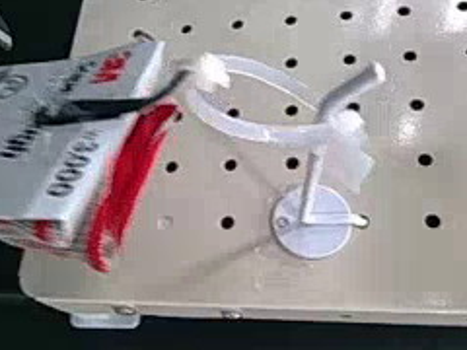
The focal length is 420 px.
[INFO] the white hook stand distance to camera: 7.1 in
